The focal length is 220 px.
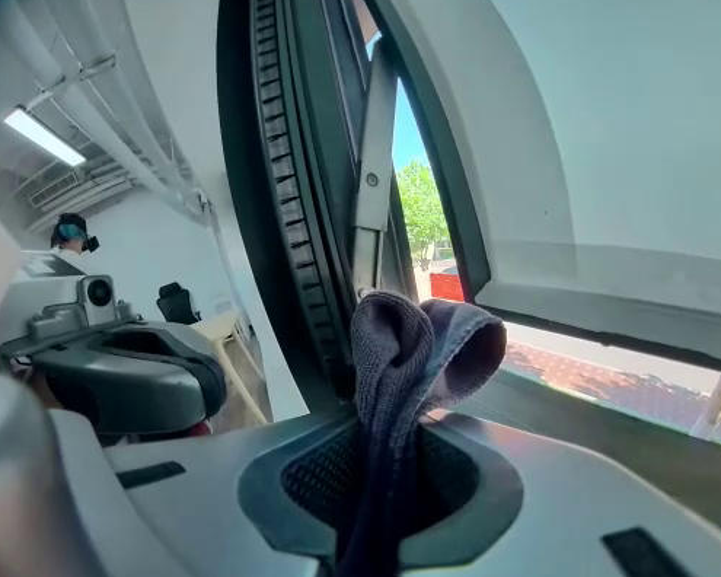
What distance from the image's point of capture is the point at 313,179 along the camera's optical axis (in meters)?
0.141

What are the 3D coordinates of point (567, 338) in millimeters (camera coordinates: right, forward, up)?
(174, 136, -41)

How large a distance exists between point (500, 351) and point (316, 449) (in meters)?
0.091

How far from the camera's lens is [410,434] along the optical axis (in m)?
0.077

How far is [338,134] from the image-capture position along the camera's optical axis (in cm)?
16.3

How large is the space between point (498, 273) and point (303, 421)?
0.743ft

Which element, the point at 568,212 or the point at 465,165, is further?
the point at 465,165

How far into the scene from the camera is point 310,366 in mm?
177

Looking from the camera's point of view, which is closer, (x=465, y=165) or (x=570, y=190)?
(x=570, y=190)

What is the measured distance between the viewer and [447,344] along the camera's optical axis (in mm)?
89

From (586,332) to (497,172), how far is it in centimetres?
16.3

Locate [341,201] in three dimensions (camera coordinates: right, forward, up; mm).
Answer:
(-16, 170, 68)

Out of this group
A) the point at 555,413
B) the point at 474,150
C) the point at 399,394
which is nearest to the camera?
the point at 399,394

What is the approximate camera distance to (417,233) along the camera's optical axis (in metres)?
0.223

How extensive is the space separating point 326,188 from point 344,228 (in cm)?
3.6

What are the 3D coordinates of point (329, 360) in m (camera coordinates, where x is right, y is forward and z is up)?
(-0.025, 0.170, -0.057)

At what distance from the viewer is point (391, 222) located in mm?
214

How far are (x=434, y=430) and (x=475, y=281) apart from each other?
18.2 centimetres

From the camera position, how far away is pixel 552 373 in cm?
13.8

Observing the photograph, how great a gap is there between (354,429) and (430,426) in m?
0.031

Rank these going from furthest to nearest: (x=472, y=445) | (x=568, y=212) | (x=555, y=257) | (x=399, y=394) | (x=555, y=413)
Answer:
1. (x=555, y=257)
2. (x=568, y=212)
3. (x=555, y=413)
4. (x=399, y=394)
5. (x=472, y=445)

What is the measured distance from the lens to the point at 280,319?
16.9cm

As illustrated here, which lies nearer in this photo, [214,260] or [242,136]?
[242,136]
